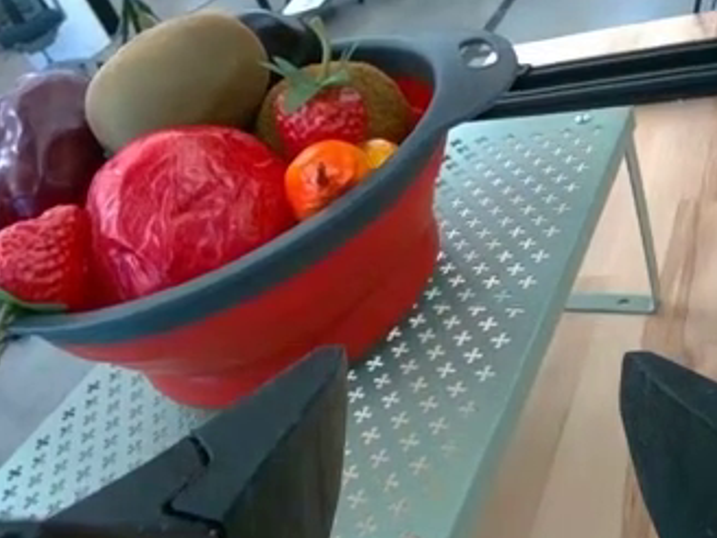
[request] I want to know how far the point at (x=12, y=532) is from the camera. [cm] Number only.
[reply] 3.7
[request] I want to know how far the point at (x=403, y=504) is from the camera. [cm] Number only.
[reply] 21.7
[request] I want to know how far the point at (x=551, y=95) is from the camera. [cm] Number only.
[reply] 65.0
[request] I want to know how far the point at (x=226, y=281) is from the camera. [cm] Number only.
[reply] 20.3
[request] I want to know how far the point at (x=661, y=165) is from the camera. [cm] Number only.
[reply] 52.2
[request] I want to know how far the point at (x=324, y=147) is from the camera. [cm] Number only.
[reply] 22.4
